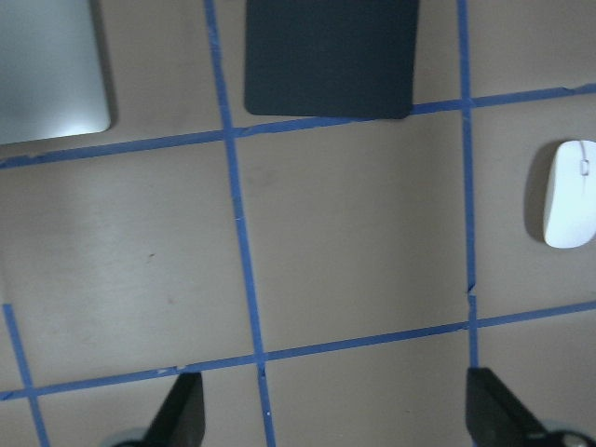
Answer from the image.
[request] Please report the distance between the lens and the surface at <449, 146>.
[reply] 0.443 m
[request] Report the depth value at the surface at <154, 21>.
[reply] 0.400 m
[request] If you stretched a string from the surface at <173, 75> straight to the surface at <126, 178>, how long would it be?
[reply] 0.110 m
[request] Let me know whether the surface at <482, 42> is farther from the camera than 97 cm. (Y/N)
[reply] N
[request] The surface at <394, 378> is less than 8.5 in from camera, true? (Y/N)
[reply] N
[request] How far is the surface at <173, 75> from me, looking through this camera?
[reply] 0.411 m
